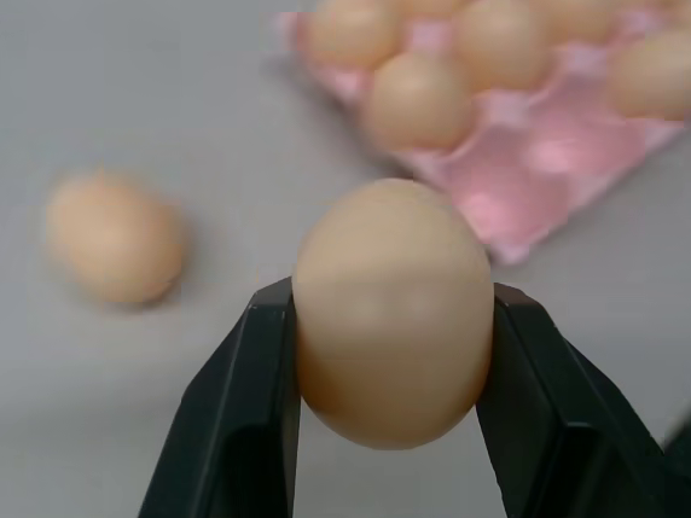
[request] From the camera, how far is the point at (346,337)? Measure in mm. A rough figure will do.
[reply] 77
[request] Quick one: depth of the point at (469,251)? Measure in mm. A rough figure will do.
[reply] 82
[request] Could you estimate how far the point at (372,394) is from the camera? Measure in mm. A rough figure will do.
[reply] 78
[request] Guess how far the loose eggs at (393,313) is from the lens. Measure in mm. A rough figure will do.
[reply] 75
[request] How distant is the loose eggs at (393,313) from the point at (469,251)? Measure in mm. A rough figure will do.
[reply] 18
